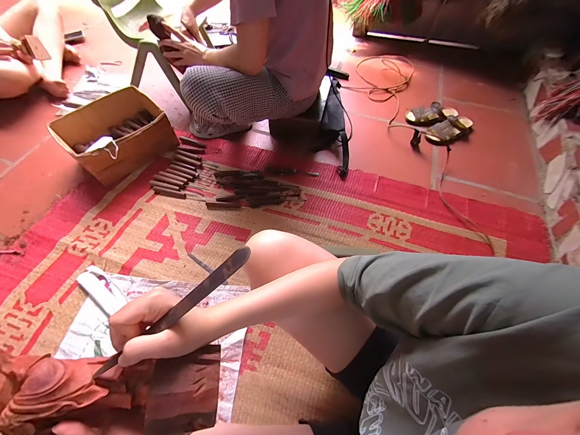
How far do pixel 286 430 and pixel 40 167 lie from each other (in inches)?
48.26

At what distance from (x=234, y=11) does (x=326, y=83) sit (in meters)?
0.524

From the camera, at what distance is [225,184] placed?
3.025 feet

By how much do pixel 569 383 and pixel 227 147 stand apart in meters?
1.037

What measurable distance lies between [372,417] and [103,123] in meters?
1.227

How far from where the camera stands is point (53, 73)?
1177 mm

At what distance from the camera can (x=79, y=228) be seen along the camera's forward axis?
0.827 m

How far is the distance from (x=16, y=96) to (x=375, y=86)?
1.631 m

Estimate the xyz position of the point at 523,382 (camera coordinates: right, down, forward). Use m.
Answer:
(0.158, 0.112, 0.169)

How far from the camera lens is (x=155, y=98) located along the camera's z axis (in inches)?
45.20

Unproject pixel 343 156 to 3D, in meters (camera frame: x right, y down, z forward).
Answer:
(0.208, -0.236, 0.965)

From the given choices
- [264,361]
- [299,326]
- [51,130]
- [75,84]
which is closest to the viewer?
[299,326]

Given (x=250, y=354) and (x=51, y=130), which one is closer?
(x=250, y=354)

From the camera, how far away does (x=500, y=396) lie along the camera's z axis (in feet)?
0.609

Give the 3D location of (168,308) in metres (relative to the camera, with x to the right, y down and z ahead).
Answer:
(-0.128, 0.096, 0.263)

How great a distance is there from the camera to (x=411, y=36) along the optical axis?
1.317m

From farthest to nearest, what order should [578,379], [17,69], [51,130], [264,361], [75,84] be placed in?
1. [75,84]
2. [17,69]
3. [51,130]
4. [264,361]
5. [578,379]

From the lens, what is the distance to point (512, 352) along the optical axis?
168 millimetres

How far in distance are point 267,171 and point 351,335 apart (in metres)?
0.682

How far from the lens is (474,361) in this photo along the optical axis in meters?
0.193

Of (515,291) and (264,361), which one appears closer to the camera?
(515,291)

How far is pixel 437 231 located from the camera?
85.0 centimetres

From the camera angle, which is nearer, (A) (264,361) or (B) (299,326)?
(B) (299,326)
